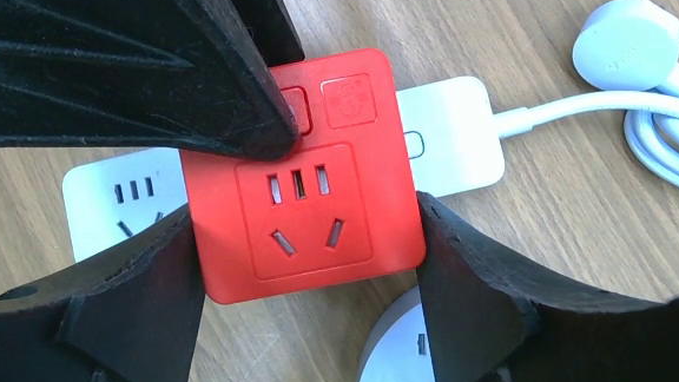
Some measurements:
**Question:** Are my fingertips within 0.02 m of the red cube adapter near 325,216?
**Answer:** no

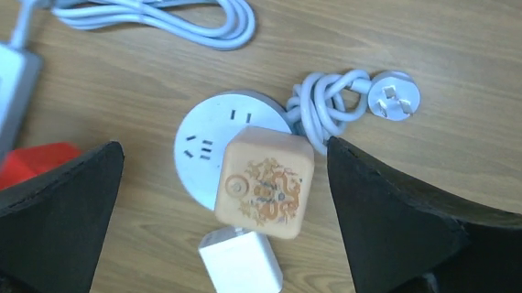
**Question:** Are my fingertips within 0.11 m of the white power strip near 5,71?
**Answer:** no

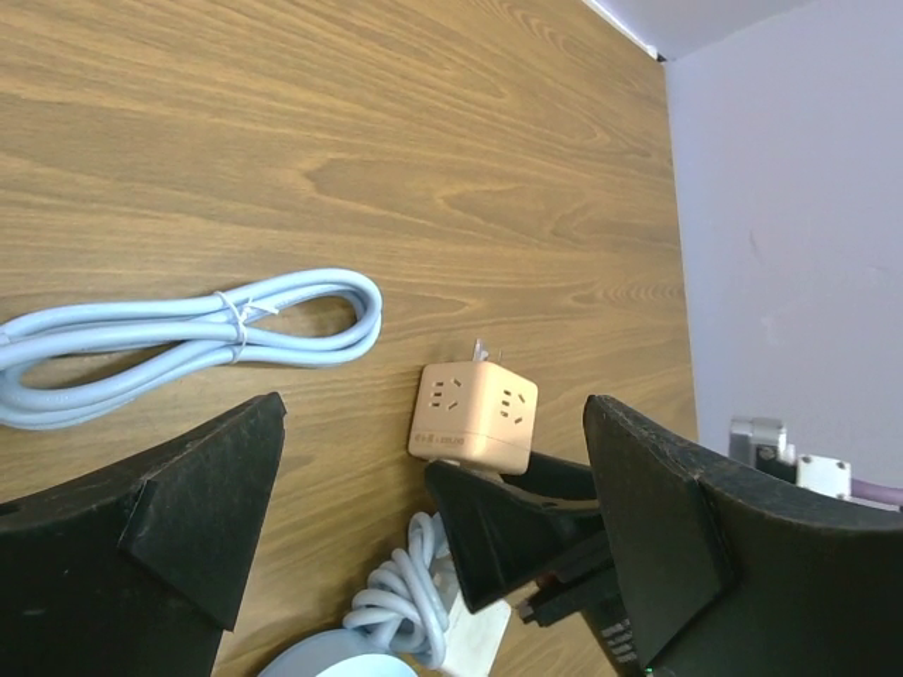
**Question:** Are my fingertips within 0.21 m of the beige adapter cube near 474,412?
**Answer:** yes

